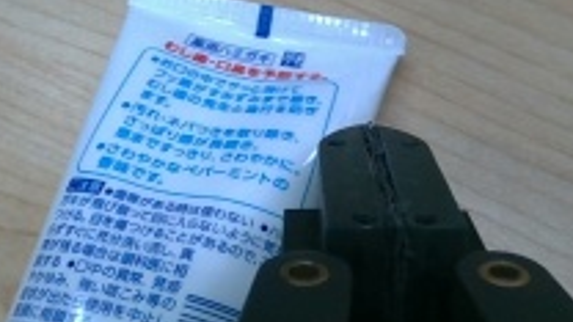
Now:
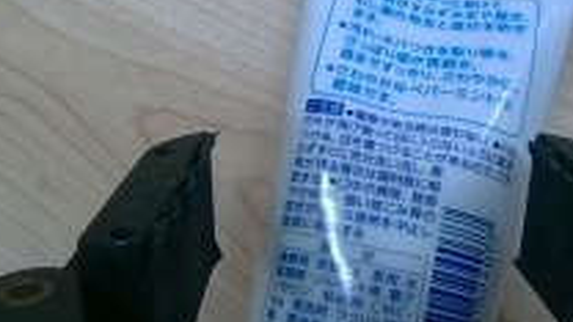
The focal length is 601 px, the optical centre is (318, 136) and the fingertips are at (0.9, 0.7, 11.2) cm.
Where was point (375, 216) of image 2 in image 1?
[108, 302]
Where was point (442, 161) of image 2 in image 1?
[196, 242]
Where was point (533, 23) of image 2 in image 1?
[326, 105]
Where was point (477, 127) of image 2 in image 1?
[244, 208]
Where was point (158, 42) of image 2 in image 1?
out of view
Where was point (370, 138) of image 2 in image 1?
[124, 218]
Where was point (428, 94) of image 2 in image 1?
[201, 175]
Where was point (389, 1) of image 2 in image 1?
[186, 85]
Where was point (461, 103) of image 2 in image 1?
[232, 182]
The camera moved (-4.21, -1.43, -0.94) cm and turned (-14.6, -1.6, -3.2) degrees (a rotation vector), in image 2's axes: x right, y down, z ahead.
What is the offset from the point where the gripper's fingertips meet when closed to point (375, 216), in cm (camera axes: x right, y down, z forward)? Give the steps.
Match in image 1: (108, 302)
Lens distortion: small
Corrected for the turn = (108, 302) rotated by (14.6, 1.6, 3.2) degrees = (129, 133)
Shift in x = 129 - 375 = -246 px
Pixels from centre = 129 - 318 = -189 px
Depth = (focal length × move right - pixels from centre × move ahead) / shift = (601 × (-4.21) - (-189) × (-0.94)) / (-246) = (-2530.21 - 177.66) / (-246) = -2707.87 / (-246) = 11.0 cm
Right of the camera = (x - centre x) × depth / focal length = (375 - 318) × 11.0 / 601 = 1.0 cm
Down from the camera = (y - centre y) × depth / focal length = (216 - 136) × 11.0 / 601 = 1.5 cm
From the fingertips = (right, down, depth) - fingertips = (1.0, 1.5, 11.0) - (0.9, 0.7, 11.2) = (0.1, 0.8, -0.2) cm
Between the fingers? yes
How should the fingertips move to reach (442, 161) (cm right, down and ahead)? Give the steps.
Match in image 1: (196, 242)
Lens distortion: small
Corrected for the turn = (196, 242) rotated by (14.6, 1.6, 3.2) degrees = (213, 81)
Shift in x = 213 - 442 = -229 px
Pixels from centre = 213 - 318 = -105 px
Depth = (focal length × move right - pixels from centre × move ahead) / shift = (601 × (-4.21) - (-105) × (-0.94)) / (-229) = (-2530.21 - 98.7) / (-229) = -2628.91 / (-229) = 11.5 cm
Right of the camera = (x - centre x) × depth / focal length = (442 - 318) × 11.5 / 601 = 2.4 cm
Down from the camera = (y - centre y) × depth / focal length = (161 - 136) × 11.5 / 601 = 0.5 cm
From the fingertips = (right, down, depth) - fingertips = (2.4, 0.5, 11.5) - (0.9, 0.7, 11.2) = (1.5, -0.2, 0.3) cm
Between the fingers? yes
